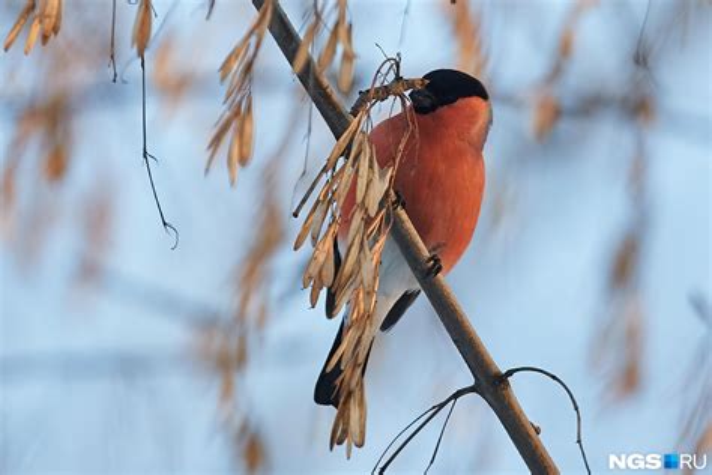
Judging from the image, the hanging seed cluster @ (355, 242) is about 6.5 inches long.
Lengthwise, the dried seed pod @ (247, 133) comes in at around 1.1 inches.
